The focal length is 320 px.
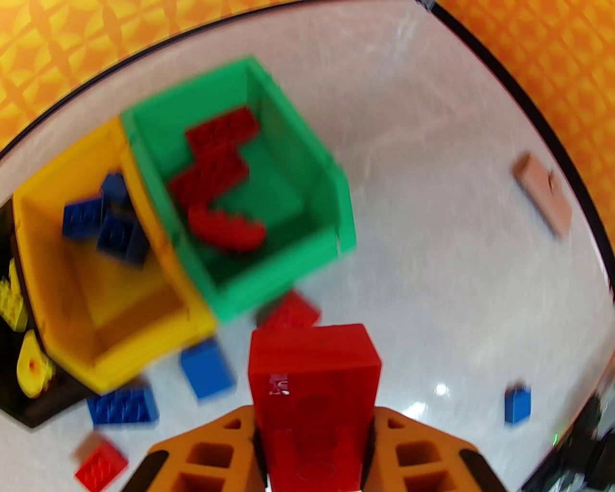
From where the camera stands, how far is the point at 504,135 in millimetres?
345

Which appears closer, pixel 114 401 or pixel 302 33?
pixel 114 401

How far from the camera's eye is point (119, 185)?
23.2 centimetres

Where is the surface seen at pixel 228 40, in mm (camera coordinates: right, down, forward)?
(-95, -268, 320)

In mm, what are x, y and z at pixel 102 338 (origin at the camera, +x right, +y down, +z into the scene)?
(-178, 71, 233)

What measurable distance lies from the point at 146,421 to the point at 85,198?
206 mm

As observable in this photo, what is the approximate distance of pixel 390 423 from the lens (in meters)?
0.078

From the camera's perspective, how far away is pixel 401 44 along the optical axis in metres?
0.355

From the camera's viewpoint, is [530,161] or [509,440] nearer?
[509,440]

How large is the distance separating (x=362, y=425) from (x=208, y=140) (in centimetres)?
25.7

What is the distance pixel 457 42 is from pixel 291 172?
39.3 centimetres

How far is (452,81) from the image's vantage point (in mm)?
352

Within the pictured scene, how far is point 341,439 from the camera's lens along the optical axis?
7.2 cm

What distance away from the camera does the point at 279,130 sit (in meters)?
0.241

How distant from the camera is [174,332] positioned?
8.27 inches

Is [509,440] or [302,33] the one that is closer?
[509,440]

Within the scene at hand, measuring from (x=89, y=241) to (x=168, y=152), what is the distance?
0.113 meters

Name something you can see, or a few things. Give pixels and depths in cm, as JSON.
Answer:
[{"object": "red lego", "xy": [312, 380], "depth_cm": 6.7}, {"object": "yellow container", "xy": [134, 308], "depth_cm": 24.3}, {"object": "green container", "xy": [308, 158], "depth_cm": 22.2}]
